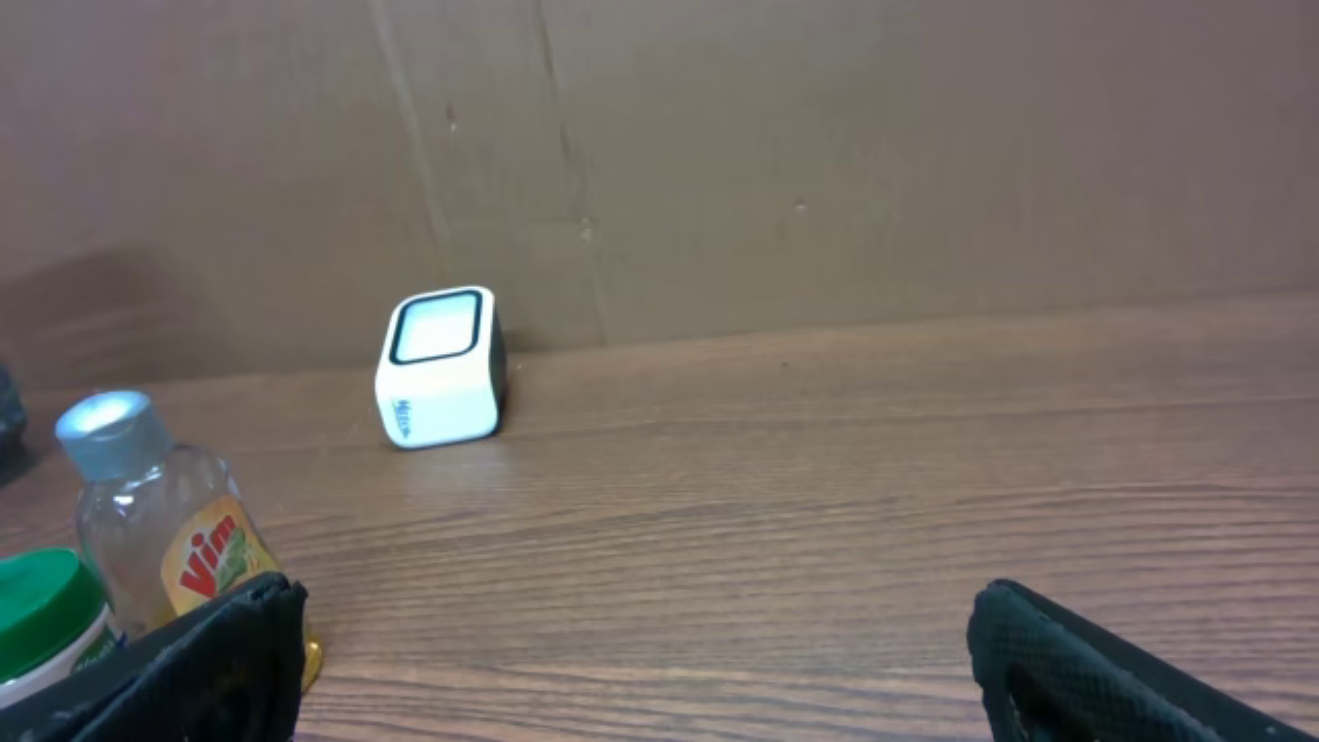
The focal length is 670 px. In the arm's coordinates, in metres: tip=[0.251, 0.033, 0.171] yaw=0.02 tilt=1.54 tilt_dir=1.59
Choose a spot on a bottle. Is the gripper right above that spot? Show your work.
Bottle: at (176, 549)
Spot straight below the gripper: below the image
Gap right in the image ≈ -0.209 m
Gap up in the image ≈ 0.137 m
Image right, in the arm's axes = (cos(yaw), sin(yaw)) = (cos(0.02), sin(0.02)) = (1.000, 0.020)
Image up, in the arm's axes = (-sin(yaw), cos(yaw)) = (-0.020, 1.000)
Move = gap right * image right + gap up * image up = -0.209 * (1.000, 0.020) + 0.137 * (-0.020, 1.000) = (-0.212, 0.133) m
New position = tip + move = (0.251, 0.033) + (-0.212, 0.133) = (0.039, 0.166) m
Distance to move = sqrt((-0.212)^2 + 0.133^2) = 0.250 m
Lined up (within 0.02 m)? 0.250 >= 0.02, so no
